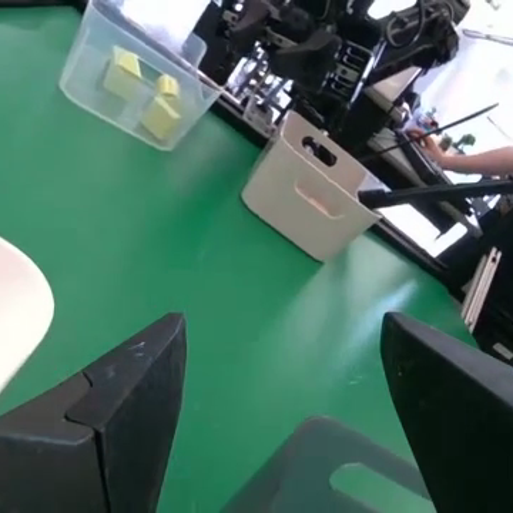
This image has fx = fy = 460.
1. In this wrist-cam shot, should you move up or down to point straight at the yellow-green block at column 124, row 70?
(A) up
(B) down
(A) up
